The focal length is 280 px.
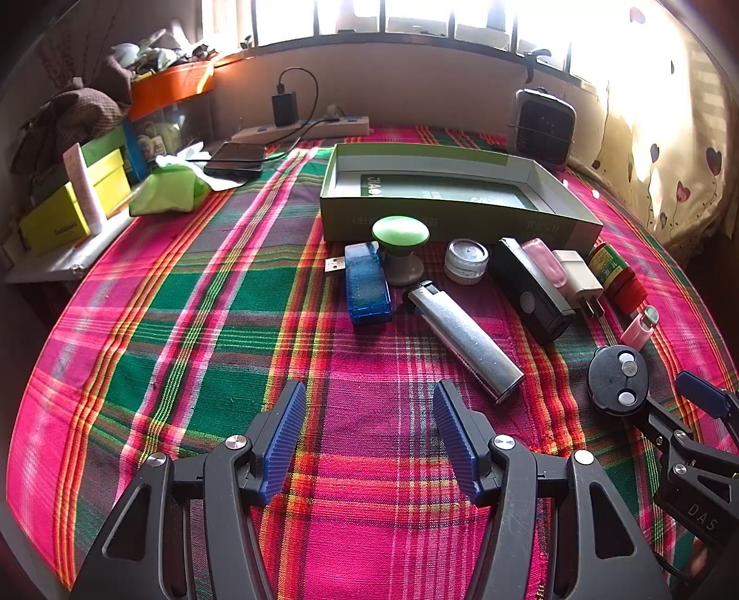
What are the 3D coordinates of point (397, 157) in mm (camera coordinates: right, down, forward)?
(32, -173, 281)

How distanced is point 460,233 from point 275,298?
136 millimetres

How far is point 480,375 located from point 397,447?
0.164ft

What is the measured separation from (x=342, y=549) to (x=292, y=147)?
0.45 metres

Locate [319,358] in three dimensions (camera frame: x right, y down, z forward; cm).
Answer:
(-2.4, 2.2, 13.9)

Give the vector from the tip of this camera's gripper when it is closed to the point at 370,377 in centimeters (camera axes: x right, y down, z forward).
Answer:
(0.1, -0.5, 0.2)

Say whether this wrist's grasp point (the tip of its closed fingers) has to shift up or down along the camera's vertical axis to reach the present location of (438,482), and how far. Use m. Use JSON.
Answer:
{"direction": "down", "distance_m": 0.034}

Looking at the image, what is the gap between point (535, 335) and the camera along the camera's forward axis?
0.472 feet

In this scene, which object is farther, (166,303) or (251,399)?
(166,303)

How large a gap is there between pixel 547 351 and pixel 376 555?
0.445 ft

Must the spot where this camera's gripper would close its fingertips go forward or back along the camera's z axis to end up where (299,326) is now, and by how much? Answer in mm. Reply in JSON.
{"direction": "forward", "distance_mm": 22}

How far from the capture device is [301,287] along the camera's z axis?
17.2 cm

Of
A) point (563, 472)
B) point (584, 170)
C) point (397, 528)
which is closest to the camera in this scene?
point (563, 472)

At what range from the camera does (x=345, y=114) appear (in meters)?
0.50

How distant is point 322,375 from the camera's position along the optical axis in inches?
5.19

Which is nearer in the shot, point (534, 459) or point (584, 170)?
point (534, 459)

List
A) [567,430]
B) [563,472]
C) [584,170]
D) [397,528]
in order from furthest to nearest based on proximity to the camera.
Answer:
[584,170]
[567,430]
[397,528]
[563,472]

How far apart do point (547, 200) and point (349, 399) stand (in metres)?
0.30

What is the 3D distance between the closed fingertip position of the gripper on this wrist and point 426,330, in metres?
0.04

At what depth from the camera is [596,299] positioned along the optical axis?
0.504 ft

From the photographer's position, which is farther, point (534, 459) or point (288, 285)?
point (288, 285)

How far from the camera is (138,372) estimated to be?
0.420ft

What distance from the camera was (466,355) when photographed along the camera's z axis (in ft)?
0.42

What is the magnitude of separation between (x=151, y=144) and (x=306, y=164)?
1.358ft

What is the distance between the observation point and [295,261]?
0.19 m

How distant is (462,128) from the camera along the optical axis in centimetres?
50.1

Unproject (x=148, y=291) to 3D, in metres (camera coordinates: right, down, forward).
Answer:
(-0.174, -0.017, 0.175)
